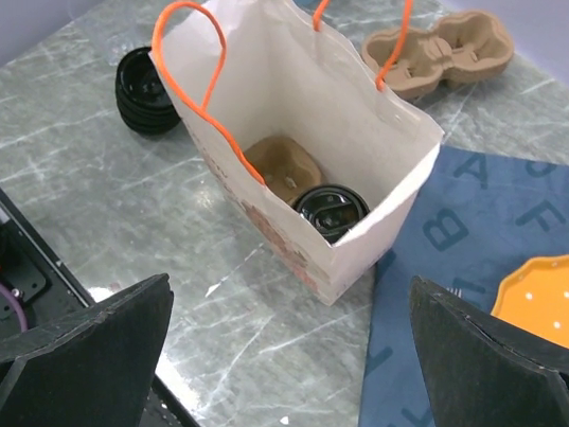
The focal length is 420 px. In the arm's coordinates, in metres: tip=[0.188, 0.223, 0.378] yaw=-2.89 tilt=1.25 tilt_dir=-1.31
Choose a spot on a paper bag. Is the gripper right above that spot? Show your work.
Paper bag: at (277, 75)
Going straight down, the gripper lands at: (305, 364)
Offset right in the picture ≈ -0.028 m
Offset up in the picture ≈ 0.279 m
Picture right, in the arm's axes = (cos(yaw), sin(yaw)) = (cos(-2.89), sin(-2.89)) = (-0.969, -0.249)
Picture up, in the arm's axes = (-sin(yaw), cos(yaw)) = (0.249, -0.969)
Move = offset right × picture right + offset up × picture up = -0.028 × (-0.969, -0.249) + 0.279 × (0.249, -0.969) = (0.097, -0.263) m
New position = tip + move = (0.188, 0.223) + (0.097, -0.263) = (0.285, -0.040) m
Length of the move = √(0.097² + (-0.263)²) = 0.280 m
Lined up (within 0.02 m)? 0.280 ≥ 0.02, so no
